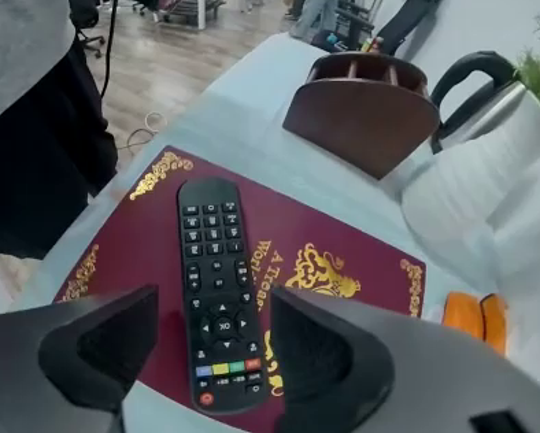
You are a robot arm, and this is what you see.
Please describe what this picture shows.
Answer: The picture shows a gripper above a pale table holding a black remote control on a maroon book with gold decoration, a brown compartmented holder, a white vessel with a black handle and an orange object.
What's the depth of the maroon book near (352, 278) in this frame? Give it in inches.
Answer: 7 in.
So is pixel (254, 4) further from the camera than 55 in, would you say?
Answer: Yes.
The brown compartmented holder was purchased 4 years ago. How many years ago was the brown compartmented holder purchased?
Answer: It was purchased 4 years ago.
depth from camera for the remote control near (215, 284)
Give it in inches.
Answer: 5 in.
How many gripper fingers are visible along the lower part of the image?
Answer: Two gripper fingers are visible.
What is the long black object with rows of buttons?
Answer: It is a remote control.
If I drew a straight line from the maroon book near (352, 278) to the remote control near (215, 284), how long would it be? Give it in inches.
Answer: 4 in.
